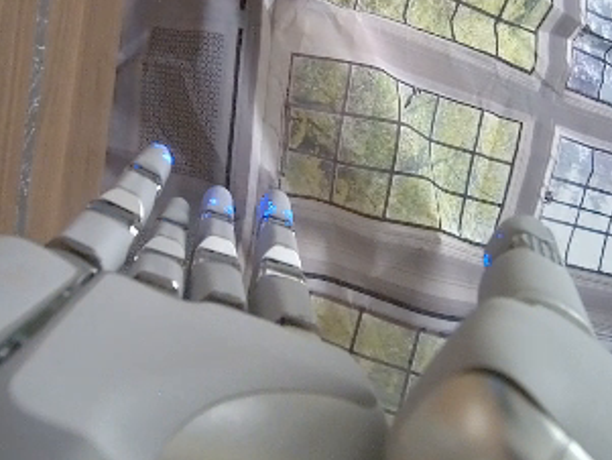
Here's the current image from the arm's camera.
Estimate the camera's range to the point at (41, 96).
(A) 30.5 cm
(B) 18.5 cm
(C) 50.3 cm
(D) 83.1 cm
A
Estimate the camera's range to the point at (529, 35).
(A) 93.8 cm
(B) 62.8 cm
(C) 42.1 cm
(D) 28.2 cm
B
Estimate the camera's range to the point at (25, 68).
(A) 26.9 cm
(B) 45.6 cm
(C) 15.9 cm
A
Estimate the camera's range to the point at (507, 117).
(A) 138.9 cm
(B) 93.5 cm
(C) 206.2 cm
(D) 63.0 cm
D
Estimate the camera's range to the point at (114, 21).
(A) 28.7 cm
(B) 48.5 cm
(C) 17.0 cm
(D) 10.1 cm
B
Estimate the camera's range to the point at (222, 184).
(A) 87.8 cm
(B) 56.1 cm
B
